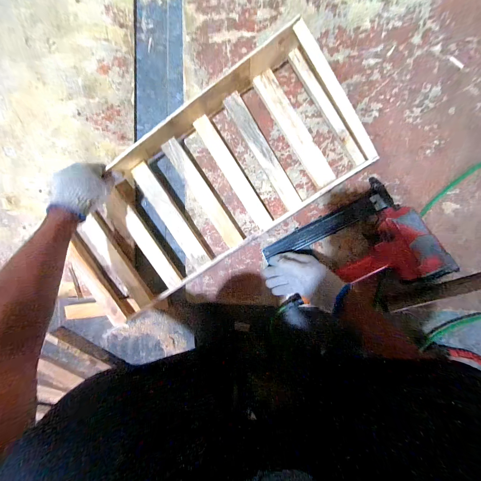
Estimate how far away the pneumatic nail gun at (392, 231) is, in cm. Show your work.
Opposite edges: (264, 258), (453, 259)
Actual span ≈ 40.3 cm
Span in the image = √((453 − 264)² + (259 − 258)²) = 189 px
Focal length ≈ 220 px
Distance = focal length × actual span / span in the image = 220 × 40.3 / 189 = 46.9 cm
